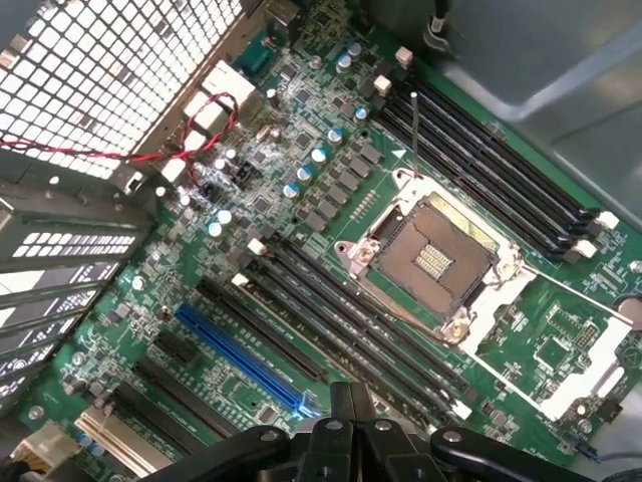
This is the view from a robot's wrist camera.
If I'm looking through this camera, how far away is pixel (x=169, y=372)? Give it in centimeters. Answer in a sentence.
The range from the camera to pixel (x=169, y=372) is 24 centimeters.

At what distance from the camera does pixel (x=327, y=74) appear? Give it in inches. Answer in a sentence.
The camera is separated from pixel (x=327, y=74) by 9 inches.

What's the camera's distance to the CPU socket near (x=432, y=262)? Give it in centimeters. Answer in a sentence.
Relative to the camera, the CPU socket near (x=432, y=262) sits at a depth of 24 centimeters.

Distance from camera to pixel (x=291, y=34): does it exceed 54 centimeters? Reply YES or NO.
NO

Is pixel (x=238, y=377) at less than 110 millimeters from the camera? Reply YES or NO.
NO

